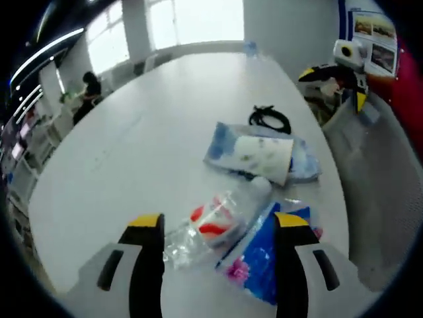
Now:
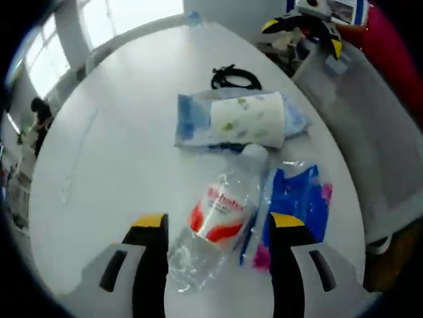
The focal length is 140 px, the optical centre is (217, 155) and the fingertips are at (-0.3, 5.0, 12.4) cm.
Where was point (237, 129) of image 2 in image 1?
[251, 162]
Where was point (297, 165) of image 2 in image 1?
[293, 204]
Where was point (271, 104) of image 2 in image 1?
[282, 148]
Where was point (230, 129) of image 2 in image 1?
[247, 160]
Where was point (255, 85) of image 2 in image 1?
[286, 129]
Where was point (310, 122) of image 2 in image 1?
[321, 171]
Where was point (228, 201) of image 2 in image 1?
[225, 210]
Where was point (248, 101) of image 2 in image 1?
[265, 142]
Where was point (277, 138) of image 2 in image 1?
[280, 176]
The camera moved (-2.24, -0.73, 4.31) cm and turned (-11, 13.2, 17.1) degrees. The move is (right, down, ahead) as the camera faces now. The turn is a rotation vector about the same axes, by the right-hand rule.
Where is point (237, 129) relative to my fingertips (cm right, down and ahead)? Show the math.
Match in image 1: (251, 162)
Lens distortion: small
With the camera's turn undone = (251, 162) rotated by (11, -13.2, -17.1) degrees = (215, 130)
Disparity in x = 215 - 237 = -22 px
Pixels from centre = 215 - 217 = -2 px
Depth = (focal length · move right - pixels from centre · move ahead) / disparity = (140 · (-2.24) - (-2) · 4.31) / (-22) = (-313.6 - (-8.62)) / (-22) = -304.98 / (-22) = 13.9 cm
Right of the camera = (x - centre x) · depth / focal length = (237 - 217) · 13.9 / 140 = 2.0 cm
Down from the camera = (y - centre y) · depth / focal length = (129 - 155) · 13.9 / 140 = -2.6 cm
From the fingertips = (right, down, depth) - fingertips = (2.0, -2.6, 13.9) - (-0.3, 5.0, 12.4) = (2.3, -7.6, 1.5) cm
Between the fingers? no
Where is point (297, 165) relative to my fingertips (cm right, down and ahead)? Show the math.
Match in image 1: (293, 204)
Lens distortion: too large to triangulate
Depth by eye ≈ 14.7 cm
Right of the camera ≈ 9.6 cm
Down from the camera ≈ 1.2 cm
From the fingertips = (right, down, depth) - fingertips = (9.6, 1.2, 14.7) - (-0.3, 5.0, 12.4) = (9.9, -3.8, 2.3) cm
Between the fingers? no
